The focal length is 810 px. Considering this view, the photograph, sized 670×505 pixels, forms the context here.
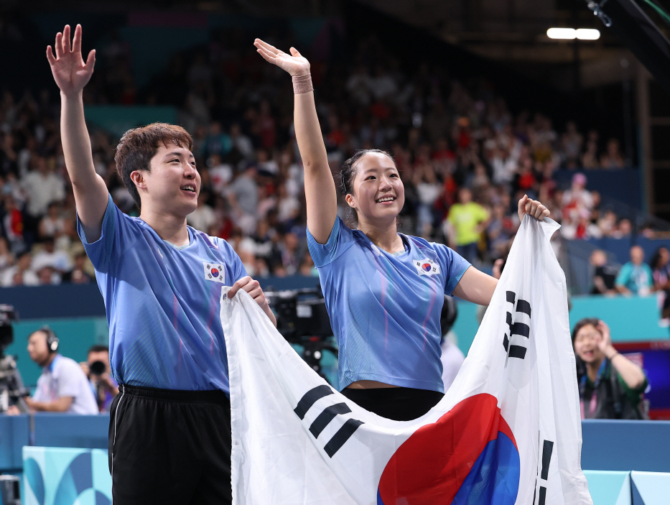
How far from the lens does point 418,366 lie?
2.79m

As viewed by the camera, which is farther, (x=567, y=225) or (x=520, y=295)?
(x=567, y=225)

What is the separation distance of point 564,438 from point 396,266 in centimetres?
83

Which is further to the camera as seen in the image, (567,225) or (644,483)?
(567,225)

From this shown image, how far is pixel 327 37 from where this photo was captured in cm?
1767

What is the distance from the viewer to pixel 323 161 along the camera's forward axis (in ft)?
9.19

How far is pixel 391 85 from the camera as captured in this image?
55.9 feet

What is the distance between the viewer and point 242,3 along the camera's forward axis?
1752 centimetres

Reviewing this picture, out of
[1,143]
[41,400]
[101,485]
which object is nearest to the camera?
[101,485]

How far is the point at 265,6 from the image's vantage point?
1756cm

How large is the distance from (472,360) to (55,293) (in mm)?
7741

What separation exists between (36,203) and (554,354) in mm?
10347

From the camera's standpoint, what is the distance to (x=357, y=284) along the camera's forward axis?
2834mm

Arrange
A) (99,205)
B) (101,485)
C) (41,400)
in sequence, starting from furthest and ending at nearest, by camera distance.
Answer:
1. (41,400)
2. (101,485)
3. (99,205)

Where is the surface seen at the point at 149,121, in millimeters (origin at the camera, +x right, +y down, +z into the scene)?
(-3328, -2352, 14562)

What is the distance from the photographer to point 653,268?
11828 millimetres

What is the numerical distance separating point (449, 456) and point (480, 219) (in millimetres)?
10269

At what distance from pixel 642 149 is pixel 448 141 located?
17.4 ft

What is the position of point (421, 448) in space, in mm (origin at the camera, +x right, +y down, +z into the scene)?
(287, 648, 2689)

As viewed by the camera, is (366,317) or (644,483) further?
(644,483)

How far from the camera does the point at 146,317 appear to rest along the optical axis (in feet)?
8.54

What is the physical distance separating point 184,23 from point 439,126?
5.58 m

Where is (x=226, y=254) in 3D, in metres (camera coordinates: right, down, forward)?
(-0.39, 0.01, 2.95)
